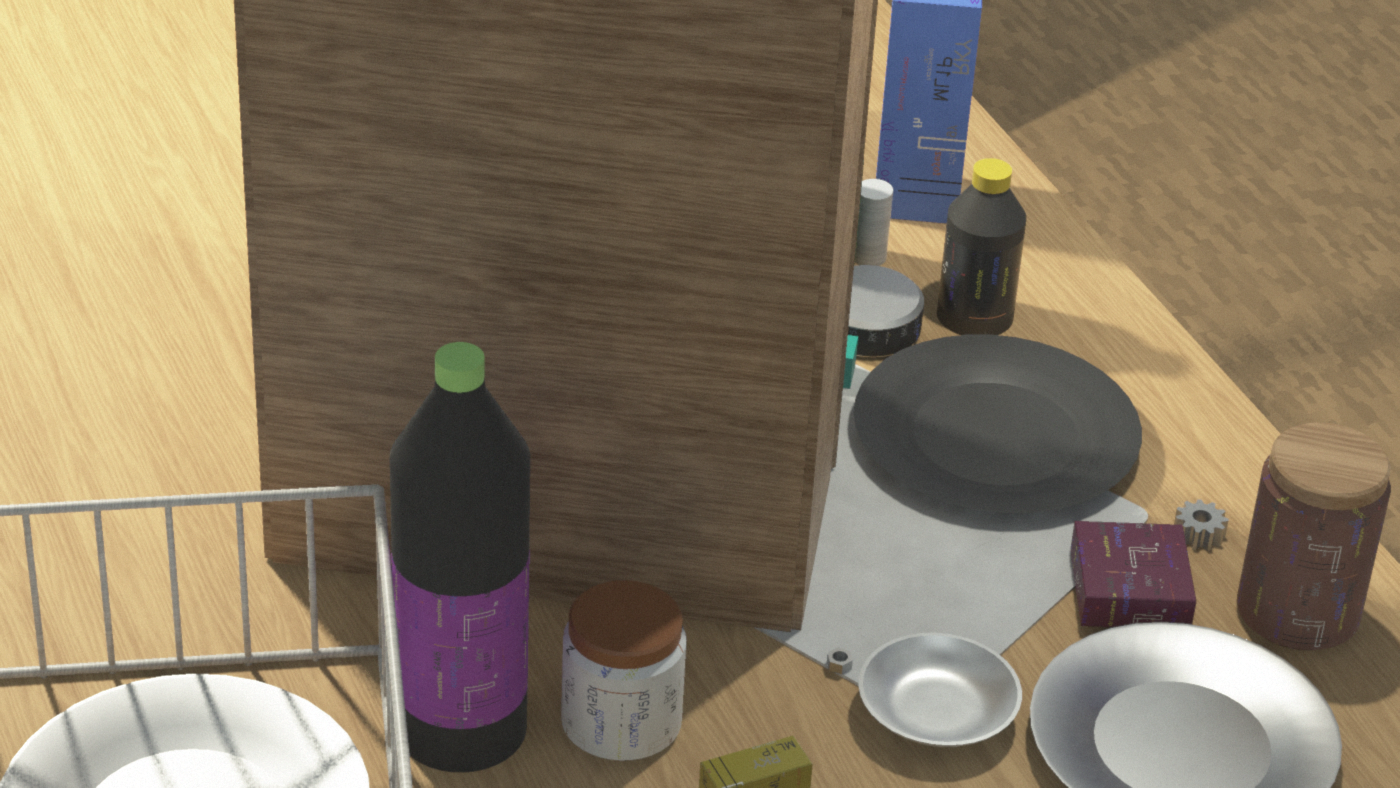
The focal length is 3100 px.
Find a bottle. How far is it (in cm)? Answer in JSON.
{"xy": [461, 570], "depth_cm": 193.8}
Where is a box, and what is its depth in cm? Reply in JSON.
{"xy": [1131, 574], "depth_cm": 218.7}
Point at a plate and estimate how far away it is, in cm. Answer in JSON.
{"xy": [1181, 713], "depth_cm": 211.5}
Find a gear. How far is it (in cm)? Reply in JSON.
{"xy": [1202, 524], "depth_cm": 225.6}
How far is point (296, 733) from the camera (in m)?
2.045
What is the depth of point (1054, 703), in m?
2.103
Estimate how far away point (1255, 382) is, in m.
3.796
